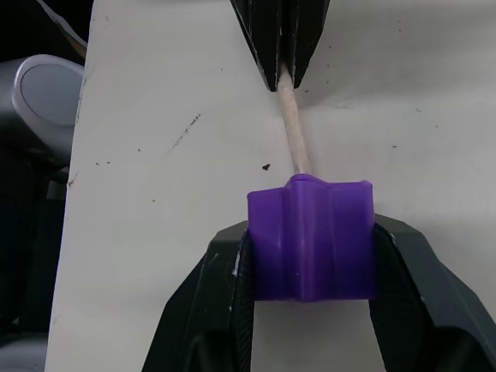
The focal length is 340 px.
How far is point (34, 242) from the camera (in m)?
0.270
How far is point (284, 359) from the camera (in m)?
0.084
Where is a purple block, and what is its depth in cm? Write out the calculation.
Position in the image: (311, 225)
Edges: (310, 175), (313, 300)
Size in the image = √((313 − 310)² + (300 − 175)²) = 125 px
Physical size ≈ 2.9 cm
Depth = focal length × physical size ÷ size in the image = 340 × 2.9 ÷ 125 = 7.9 cm
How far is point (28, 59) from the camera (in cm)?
27.3
